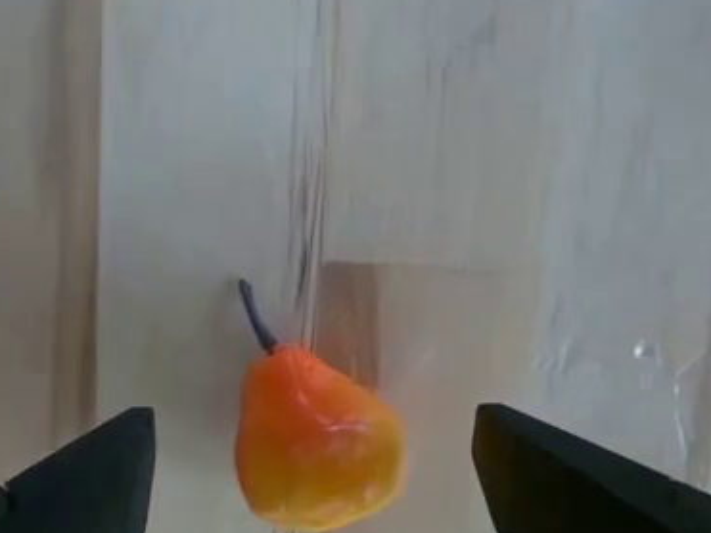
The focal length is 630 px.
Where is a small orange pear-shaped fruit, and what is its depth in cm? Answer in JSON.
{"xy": [311, 441], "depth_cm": 10.4}
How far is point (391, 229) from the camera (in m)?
0.122
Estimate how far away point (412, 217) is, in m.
0.122
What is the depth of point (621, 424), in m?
0.130
